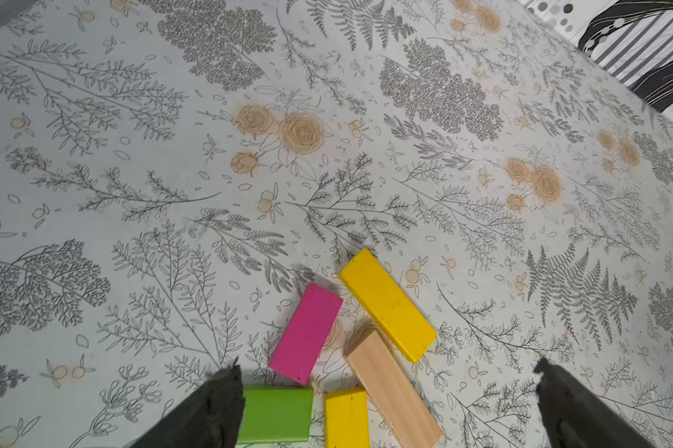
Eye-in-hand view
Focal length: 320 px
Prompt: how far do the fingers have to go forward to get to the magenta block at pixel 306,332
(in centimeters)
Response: about 10.4 centimeters

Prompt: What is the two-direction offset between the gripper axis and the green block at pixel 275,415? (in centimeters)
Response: left by 7.2 centimeters, then down by 12.7 centimeters

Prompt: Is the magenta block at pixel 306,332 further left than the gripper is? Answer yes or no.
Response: yes

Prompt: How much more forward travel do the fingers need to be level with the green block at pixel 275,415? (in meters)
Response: about 0.066 meters

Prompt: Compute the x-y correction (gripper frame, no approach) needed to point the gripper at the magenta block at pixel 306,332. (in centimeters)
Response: left by 5.6 centimeters, then down by 9.7 centimeters

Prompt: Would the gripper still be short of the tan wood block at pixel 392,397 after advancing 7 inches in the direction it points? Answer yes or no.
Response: no

